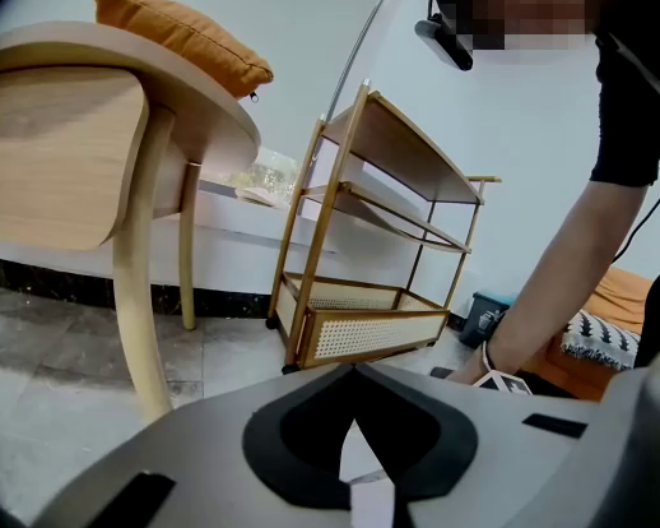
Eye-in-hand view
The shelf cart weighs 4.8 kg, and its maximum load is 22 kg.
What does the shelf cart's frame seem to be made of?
Wood or bamboo
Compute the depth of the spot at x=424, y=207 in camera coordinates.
92.9 centimeters
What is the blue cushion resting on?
The cushion is actually orange, and it rests on the round wooden furniture at the left.
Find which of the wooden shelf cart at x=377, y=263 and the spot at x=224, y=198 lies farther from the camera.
the wooden shelf cart at x=377, y=263
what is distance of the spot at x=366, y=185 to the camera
72.8 centimeters
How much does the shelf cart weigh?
The shelf cart weighs 4.8 kg.
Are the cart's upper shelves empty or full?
Empty
